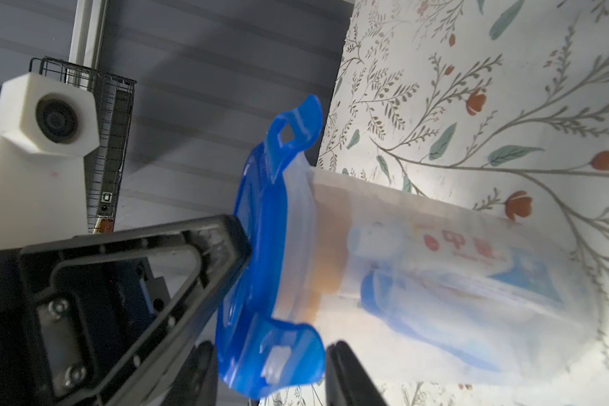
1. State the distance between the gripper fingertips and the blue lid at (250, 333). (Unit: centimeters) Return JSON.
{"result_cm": 1.2}
